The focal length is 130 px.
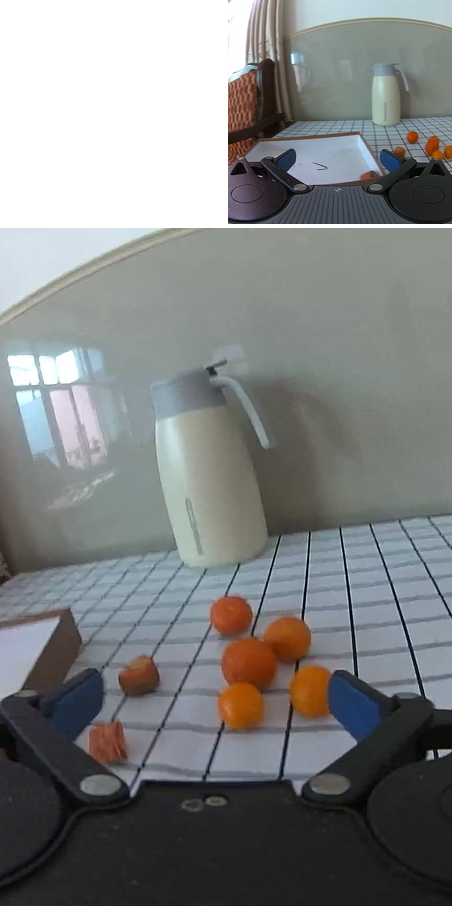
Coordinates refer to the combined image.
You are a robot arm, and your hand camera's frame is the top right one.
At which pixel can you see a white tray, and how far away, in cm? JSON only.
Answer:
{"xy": [355, 146], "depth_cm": 36.8}

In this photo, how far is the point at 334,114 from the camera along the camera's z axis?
714mm

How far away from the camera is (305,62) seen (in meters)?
0.69

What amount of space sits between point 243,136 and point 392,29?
2.873 feet

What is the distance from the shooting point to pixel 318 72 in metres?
0.69

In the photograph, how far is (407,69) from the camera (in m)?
0.58

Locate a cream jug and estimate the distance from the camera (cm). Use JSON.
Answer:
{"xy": [386, 96], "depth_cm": 50.6}

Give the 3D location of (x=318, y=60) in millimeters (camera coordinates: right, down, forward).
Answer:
(-117, -287, 675)

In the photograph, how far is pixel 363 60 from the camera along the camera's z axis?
627mm

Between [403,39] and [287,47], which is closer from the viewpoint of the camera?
[403,39]

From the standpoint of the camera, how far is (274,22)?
2.024ft

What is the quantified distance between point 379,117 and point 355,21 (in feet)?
1.79

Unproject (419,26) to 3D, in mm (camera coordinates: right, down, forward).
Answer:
(453, -501, 508)

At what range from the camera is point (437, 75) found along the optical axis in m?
0.55

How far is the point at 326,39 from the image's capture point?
2.108 feet

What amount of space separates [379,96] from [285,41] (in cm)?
67.0

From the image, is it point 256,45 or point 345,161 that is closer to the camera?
point 345,161

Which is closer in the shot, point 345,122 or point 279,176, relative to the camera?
point 279,176

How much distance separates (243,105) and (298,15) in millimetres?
671
